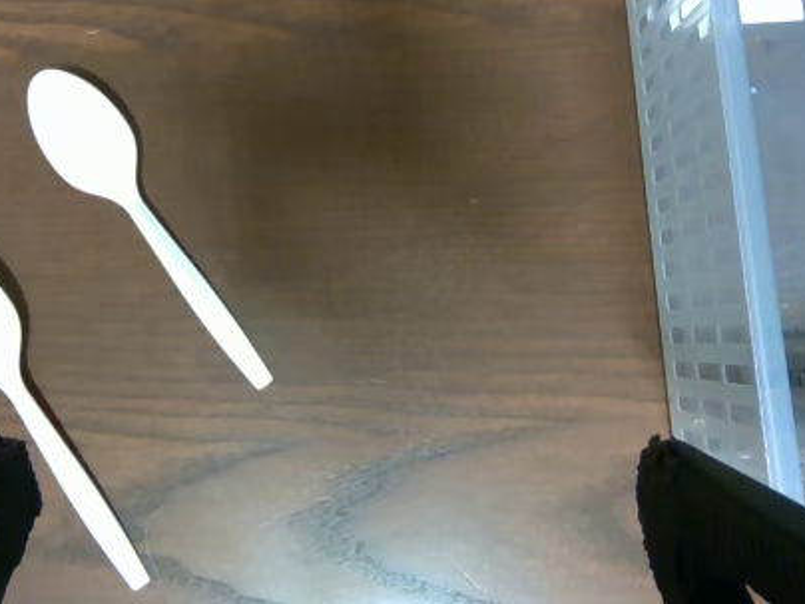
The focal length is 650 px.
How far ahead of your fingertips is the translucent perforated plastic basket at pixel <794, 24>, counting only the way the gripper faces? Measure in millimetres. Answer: The translucent perforated plastic basket is 238 millimetres ahead.
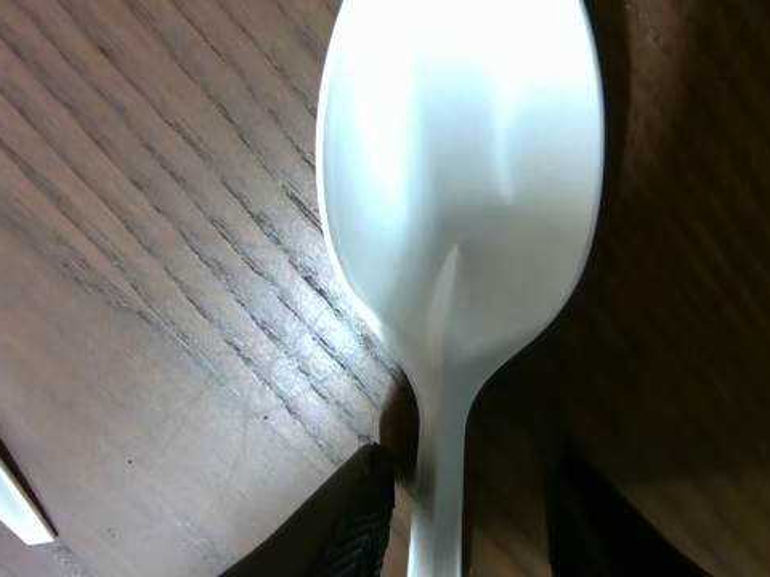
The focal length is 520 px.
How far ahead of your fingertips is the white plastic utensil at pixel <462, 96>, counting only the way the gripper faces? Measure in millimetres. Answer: The white plastic utensil at pixel <462, 96> is 7 millimetres ahead.
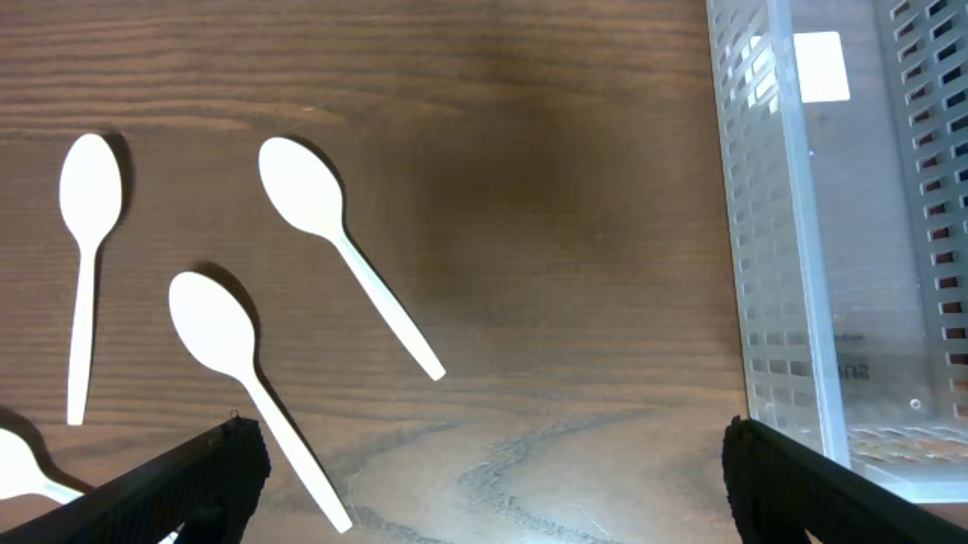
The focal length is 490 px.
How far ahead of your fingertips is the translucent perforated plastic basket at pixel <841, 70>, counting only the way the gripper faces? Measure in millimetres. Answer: The translucent perforated plastic basket is 250 millimetres ahead.
